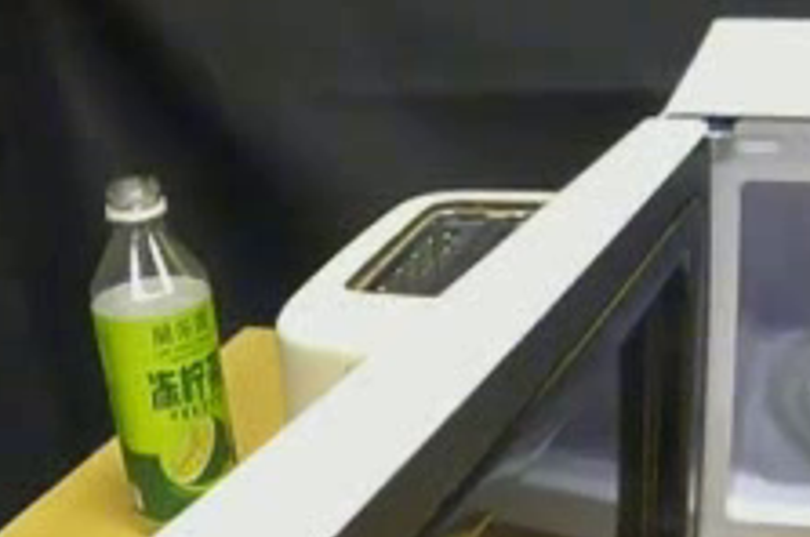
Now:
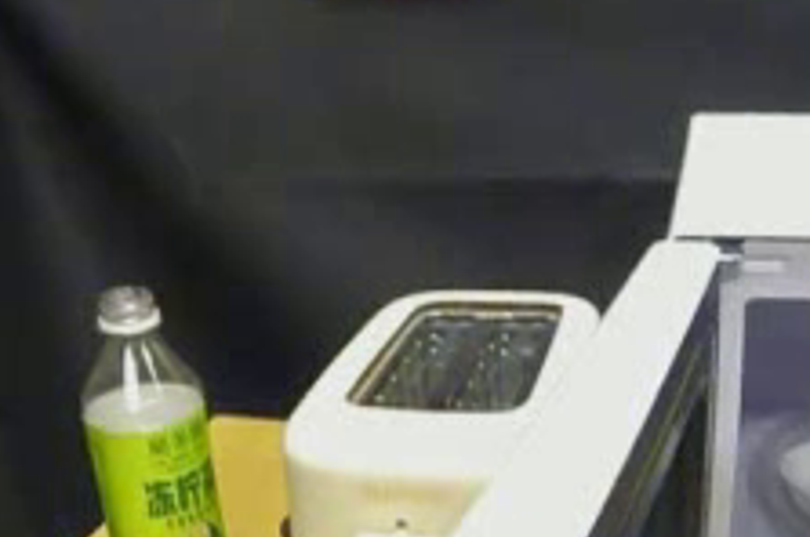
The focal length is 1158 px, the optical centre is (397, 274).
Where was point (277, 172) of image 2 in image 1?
[313, 84]
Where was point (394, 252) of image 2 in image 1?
[425, 160]
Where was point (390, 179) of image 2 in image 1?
[424, 91]
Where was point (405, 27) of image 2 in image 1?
out of view
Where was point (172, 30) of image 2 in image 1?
out of view
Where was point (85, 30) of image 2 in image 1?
out of view
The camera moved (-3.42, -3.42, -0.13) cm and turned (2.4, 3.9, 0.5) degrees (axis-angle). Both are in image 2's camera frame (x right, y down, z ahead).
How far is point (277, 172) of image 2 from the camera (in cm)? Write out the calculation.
Match in image 1: (313, 84)
Lens distortion: too large to triangulate
Depth ≈ 82.0 cm
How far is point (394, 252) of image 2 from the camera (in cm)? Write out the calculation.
Match in image 1: (425, 160)
Lens distortion: too large to triangulate
Depth ≈ 82.2 cm
